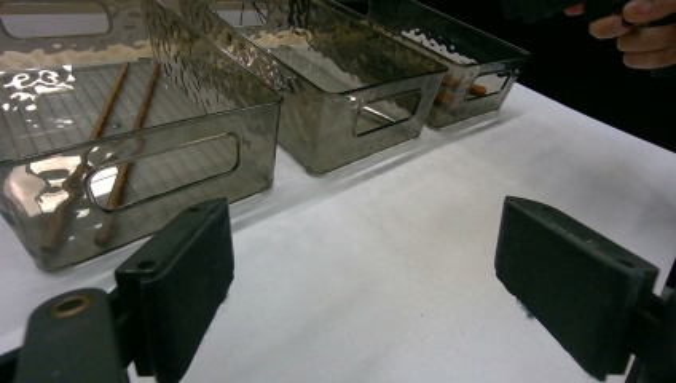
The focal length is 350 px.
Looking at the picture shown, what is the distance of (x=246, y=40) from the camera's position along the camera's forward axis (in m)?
0.29

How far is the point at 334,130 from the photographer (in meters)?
0.27

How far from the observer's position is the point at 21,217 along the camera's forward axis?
0.16 m

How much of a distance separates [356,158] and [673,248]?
0.976ft

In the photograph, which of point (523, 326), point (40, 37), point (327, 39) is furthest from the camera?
point (327, 39)

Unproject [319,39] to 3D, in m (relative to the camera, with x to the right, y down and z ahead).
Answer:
(-0.024, -0.199, 0.449)

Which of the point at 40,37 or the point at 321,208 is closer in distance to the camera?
the point at 321,208

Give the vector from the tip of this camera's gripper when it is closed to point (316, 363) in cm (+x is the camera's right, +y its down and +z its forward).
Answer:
(-2.1, 8.1, 6.5)

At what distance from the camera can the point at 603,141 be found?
0.46 metres

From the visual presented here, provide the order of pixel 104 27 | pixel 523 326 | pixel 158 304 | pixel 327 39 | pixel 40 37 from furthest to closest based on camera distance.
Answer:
pixel 327 39 > pixel 104 27 > pixel 40 37 > pixel 523 326 > pixel 158 304

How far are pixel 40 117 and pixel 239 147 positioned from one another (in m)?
0.20

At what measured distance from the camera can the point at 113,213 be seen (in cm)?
18.8

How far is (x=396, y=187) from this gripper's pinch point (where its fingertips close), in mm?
193

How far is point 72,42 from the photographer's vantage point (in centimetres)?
34.3

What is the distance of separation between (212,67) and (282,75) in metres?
0.06

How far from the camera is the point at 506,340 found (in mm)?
208

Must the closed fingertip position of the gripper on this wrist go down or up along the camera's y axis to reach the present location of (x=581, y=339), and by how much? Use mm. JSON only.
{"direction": "down", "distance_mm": 23}

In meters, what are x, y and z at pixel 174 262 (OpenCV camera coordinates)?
(-0.032, 0.014, 0.067)

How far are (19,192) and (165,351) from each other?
5.56 inches

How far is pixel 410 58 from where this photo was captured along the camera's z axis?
1.160ft

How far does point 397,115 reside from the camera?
0.35 meters

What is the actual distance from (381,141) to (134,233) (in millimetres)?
213

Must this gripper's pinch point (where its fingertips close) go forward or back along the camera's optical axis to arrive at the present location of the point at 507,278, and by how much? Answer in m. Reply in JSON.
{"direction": "back", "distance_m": 0.022}

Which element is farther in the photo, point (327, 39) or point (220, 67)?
point (327, 39)

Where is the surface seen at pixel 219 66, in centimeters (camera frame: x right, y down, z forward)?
(-9.4, -9.9, 27.2)

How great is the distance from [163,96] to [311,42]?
21.2 centimetres

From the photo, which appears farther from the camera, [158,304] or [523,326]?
[523,326]
